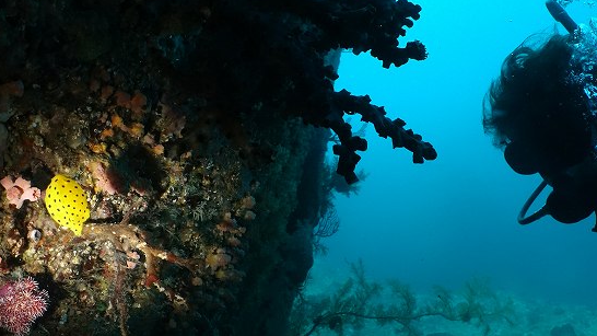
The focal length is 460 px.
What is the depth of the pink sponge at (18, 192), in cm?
197.1
